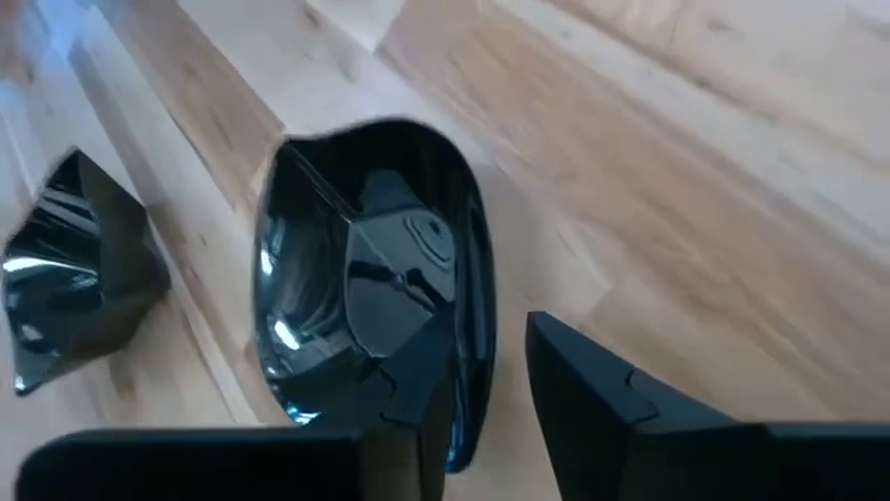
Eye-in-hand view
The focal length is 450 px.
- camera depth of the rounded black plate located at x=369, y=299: 14.1cm.
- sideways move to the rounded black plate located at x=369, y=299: Left by 3.7cm.
